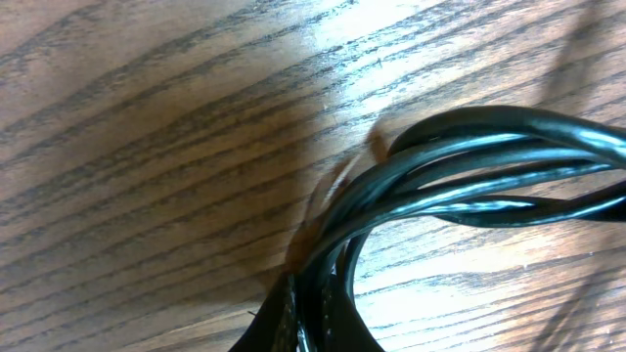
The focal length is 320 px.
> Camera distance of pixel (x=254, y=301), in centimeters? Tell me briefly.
Pixel (x=254, y=301) sits 9.8 cm from the camera.
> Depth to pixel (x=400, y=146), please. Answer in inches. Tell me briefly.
Pixel (x=400, y=146) appears at a camera distance of 3.5 in.
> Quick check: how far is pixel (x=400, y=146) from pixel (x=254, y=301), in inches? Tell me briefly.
distance from pixel (x=400, y=146) to pixel (x=254, y=301) is roughly 2.5 in
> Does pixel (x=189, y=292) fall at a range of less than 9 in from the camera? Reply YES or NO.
YES.
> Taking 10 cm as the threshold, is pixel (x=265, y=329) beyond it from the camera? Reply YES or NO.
NO.
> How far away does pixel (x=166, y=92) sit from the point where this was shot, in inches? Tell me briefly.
Pixel (x=166, y=92) has a depth from the camera of 3.2 in.
